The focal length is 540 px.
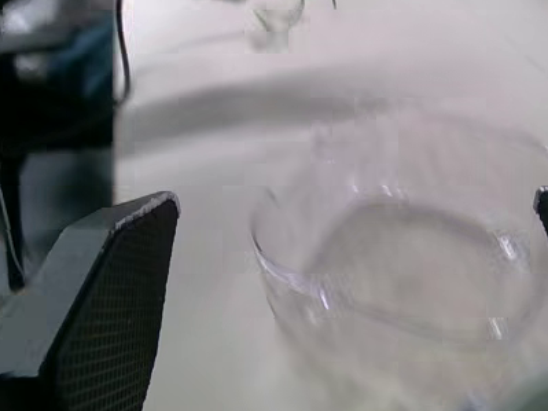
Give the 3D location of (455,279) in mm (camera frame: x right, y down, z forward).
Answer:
(113, 47, 333)

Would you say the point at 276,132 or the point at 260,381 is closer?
the point at 260,381

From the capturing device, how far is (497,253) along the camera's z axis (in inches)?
13.42

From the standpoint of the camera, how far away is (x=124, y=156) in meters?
0.465

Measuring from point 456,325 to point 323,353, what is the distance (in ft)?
0.261

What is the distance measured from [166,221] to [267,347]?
24.0 cm

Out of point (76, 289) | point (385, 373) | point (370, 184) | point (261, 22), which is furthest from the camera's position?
point (261, 22)

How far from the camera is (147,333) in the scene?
0.277 ft

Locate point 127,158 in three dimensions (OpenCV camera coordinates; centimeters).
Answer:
(-12.4, -4.0, 46.2)

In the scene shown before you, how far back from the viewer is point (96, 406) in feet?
0.220

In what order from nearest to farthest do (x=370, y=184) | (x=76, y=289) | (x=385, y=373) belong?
1. (x=76, y=289)
2. (x=385, y=373)
3. (x=370, y=184)

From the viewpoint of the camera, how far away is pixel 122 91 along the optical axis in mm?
534

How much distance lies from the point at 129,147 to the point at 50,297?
0.422 m

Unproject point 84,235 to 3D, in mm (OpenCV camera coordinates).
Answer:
(-26, 4, 75)

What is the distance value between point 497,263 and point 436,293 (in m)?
0.047

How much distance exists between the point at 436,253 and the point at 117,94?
0.347 m

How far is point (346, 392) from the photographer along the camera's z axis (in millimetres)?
298

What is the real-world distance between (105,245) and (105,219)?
0.011 metres

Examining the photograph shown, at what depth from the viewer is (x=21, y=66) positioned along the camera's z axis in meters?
0.986

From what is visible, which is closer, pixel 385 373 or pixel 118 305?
pixel 118 305

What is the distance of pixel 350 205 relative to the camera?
1.273 ft

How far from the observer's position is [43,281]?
0.226ft
